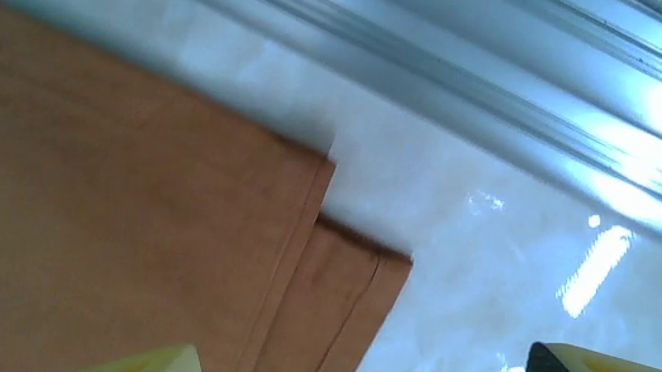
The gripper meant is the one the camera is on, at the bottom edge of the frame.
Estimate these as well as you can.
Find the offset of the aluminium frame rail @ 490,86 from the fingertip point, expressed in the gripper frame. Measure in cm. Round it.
right by 4, up by 3, forward by 9
